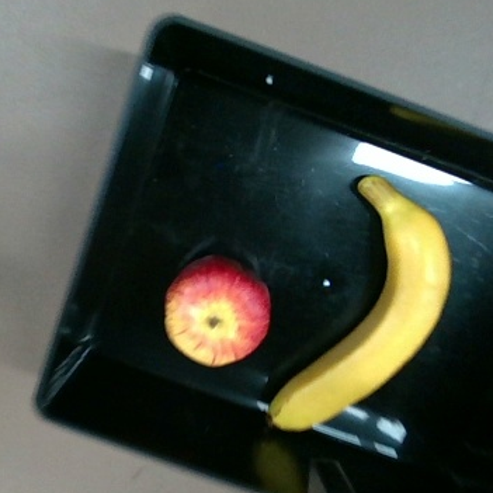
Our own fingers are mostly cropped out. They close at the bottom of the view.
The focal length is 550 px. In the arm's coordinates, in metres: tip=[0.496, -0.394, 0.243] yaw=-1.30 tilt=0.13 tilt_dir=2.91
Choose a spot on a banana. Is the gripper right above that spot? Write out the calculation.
Banana: pixel (405, 315)
Spot straight below the gripper: (184, 323)
Error right in the image ≈ 0.143 m
Error up in the image ≈ -0.002 m
Image right, in the arm's axes = (cos(yaw), sin(yaw)) = (cos(-1.30), sin(-1.30)) = (0.267, -0.964)
Image up, in the arm's axes = (-sin(yaw), cos(yaw)) = (0.964, 0.267)
Move = error right × image right + error up × image up = 0.143 × (0.267, -0.964) + (-0.002) × (0.964, 0.267) = (0.036, -0.138) m
Target = tip + move = (0.496, -0.394) + (0.036, -0.138) = (0.532, -0.532) m
Length of the move = √(0.036² + (-0.138)²) = 0.143 m
Lined up (within 0.02 m)? 0.143 ≥ 0.02, so no
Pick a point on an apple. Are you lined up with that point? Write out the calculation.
Apple: pixel (217, 301)
Spot straight below the gripper: (184, 323)
Error right in the image ≈ 0.020 m
Error up in the image ≈ 0.014 m
Image right, in the arm's axes = (cos(yaw), sin(yaw)) = (cos(-1.30), sin(-1.30)) = (0.267, -0.964)
Image up, in the arm's axes = (-sin(yaw), cos(yaw)) = (0.964, 0.267)
Move = error right × image right + error up × image up = 0.020 × (0.267, -0.964) + 0.014 × (0.964, 0.267) = (0.019, -0.016) m
Target = tip + move = (0.496, -0.394) + (0.019, -0.016) = (0.515, -0.410) m
Length of the move = √(0.019² + (-0.016)²) = 0.025 m
Lined up (within 0.02 m)? 0.025 ≥ 0.02, so no
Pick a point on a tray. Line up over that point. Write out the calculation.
Tray: pixel (245, 146)
Spot straight below the gripper: (184, 323)
Error right in the image ≈ 0.040 m
Error up in the image ≈ 0.108 m
Image right, in the arm's axes = (cos(yaw), sin(yaw)) = (cos(-1.30), sin(-1.30)) = (0.267, -0.964)
Image up, in the arm's axes = (-sin(yaw), cos(yaw)) = (0.964, 0.267)
Move = error right × image right + error up × image up = 0.040 × (0.267, -0.964) + 0.108 × (0.964, 0.267) = (0.115, -0.010) m
Target = tip + move = (0.496, -0.394) + (0.115, -0.010) = (0.611, -0.404) m
Length of the move = √(0.115² + (-0.010)²) = 0.115 m
Lined up before the move (within 0.02 m)? 0.115 ≥ 0.02, so no
